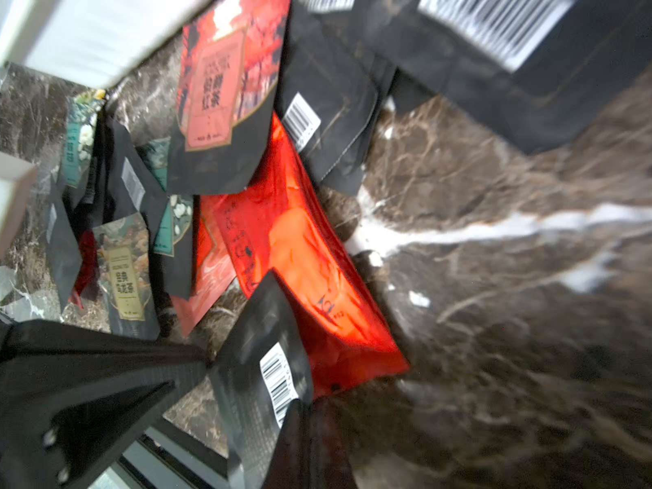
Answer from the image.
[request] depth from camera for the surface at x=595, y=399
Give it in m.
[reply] 0.075 meters
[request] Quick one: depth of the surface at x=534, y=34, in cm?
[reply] 7.8 centimeters
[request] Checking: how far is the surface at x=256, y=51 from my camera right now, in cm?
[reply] 11.7 centimeters
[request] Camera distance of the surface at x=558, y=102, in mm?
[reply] 78 millimeters
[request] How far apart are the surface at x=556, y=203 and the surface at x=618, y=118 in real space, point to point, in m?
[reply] 0.022 meters
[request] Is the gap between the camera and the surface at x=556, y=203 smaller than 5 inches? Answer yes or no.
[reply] Yes
